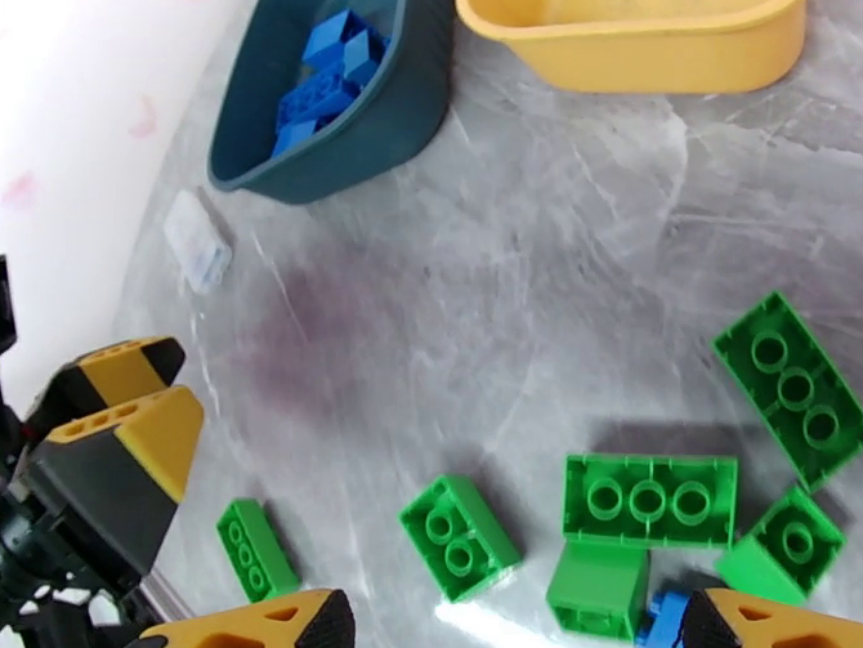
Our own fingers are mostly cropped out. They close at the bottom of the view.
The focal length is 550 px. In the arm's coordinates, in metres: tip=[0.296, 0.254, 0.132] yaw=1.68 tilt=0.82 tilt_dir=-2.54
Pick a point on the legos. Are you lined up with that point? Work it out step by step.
Legos: pixel (460, 554)
Going straight down, the gripper lands at: (649, 545)
Gap right in the image ≈ -0.081 m
Gap up in the image ≈ -0.007 m
Image right, in the arm's axes = (cos(yaw), sin(yaw)) = (cos(1.68), sin(1.68)) = (-0.109, 0.994)
Image up, in the arm's axes = (-sin(yaw), cos(yaw)) = (-0.994, -0.109)
Move = gap right × image right + gap up × image up = -0.081 × (-0.109, 0.994) + (-0.007) × (-0.994, -0.109) = (0.016, -0.080) m
Target = tip + move = (0.296, 0.254) + (0.016, -0.080) = (0.312, 0.174) m
Length of the move = √(0.016² + (-0.080)²) = 0.082 m
Lined up (within 0.02 m)? 0.082 ≥ 0.02, so no
